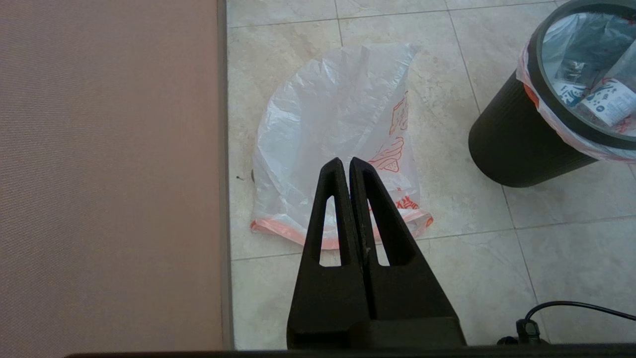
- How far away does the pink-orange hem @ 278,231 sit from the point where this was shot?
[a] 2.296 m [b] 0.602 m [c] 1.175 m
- b
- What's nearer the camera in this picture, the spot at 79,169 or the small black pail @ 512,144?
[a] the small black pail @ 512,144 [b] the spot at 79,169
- b
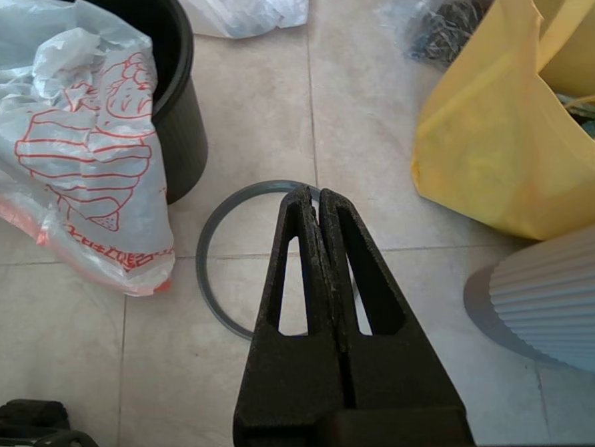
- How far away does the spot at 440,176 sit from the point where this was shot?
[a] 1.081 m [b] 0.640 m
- b
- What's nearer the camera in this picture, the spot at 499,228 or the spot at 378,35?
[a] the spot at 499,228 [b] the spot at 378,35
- a
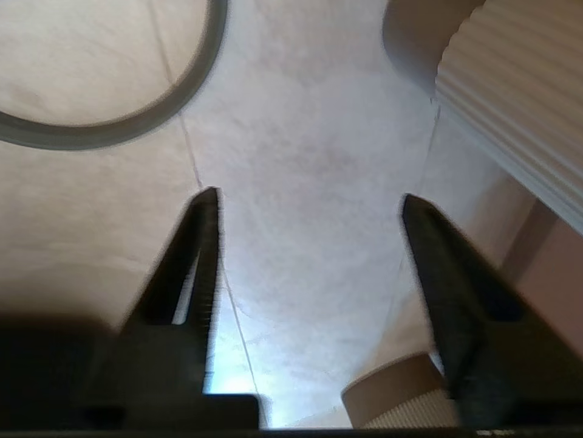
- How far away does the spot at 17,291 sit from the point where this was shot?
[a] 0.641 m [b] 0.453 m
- b
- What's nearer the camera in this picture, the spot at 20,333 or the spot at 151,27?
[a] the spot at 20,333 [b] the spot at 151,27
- b
